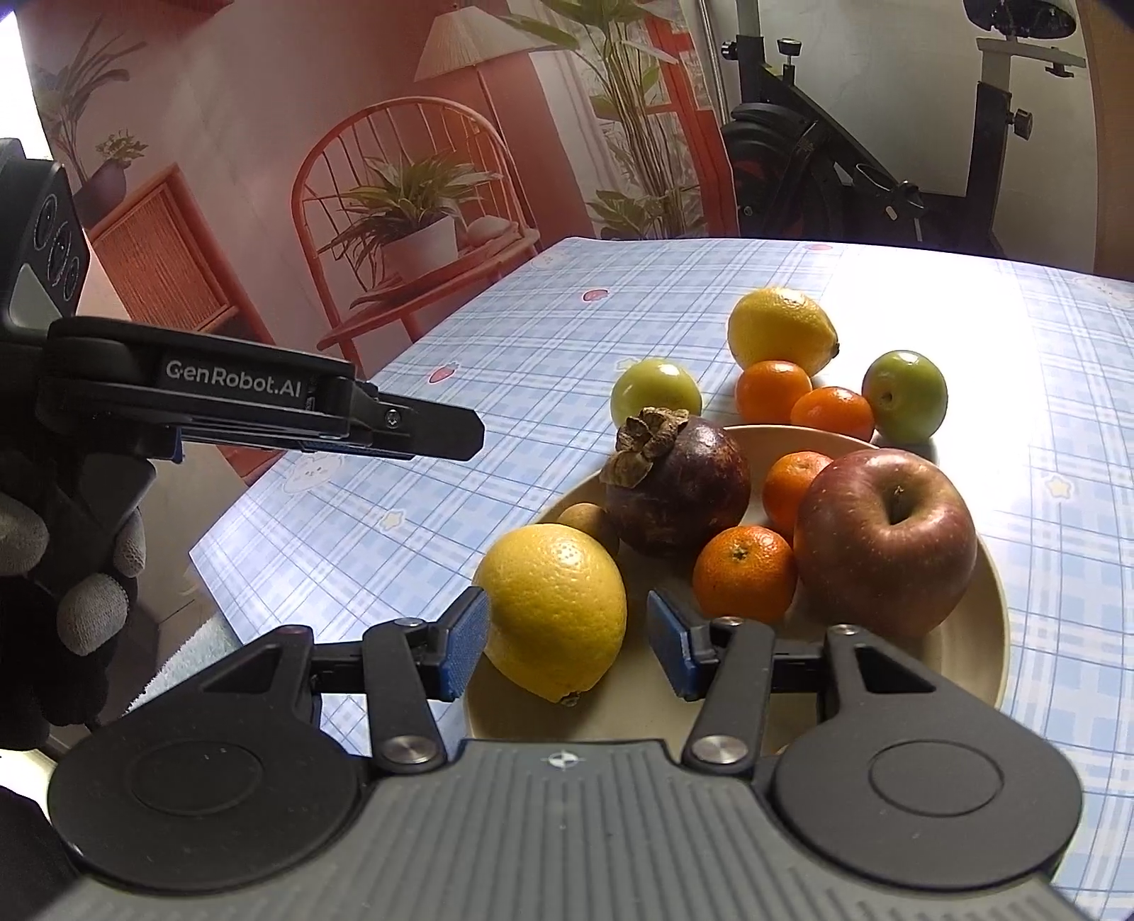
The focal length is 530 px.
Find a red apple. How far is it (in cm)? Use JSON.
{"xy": [887, 539], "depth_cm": 12.8}
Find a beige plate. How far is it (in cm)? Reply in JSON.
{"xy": [989, 638], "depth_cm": 12.2}
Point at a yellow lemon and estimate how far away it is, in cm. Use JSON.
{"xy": [553, 610], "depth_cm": 15.8}
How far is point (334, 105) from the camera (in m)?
0.653
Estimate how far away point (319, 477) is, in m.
0.384
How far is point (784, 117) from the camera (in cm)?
88.5
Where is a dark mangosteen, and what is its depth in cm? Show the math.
Position in the image: (681, 482)
Edges: (609, 457), (743, 514)
Size in pixels = √((743 − 609)² + (514 − 457)²) = 146 px
Actual size ≈ 5.5 cm
Depth = focal length × actual size / size in pixels = 530 × 5.5 / 146 = 20.0 cm
